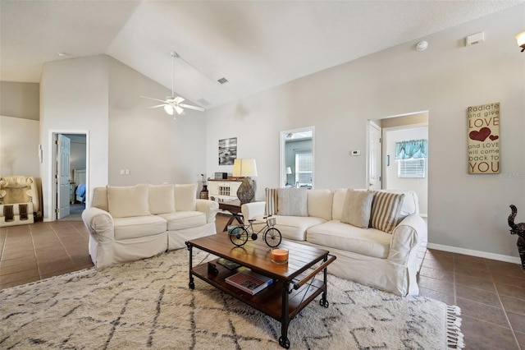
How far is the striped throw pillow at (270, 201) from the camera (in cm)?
321.9
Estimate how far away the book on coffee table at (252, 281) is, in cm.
173.4
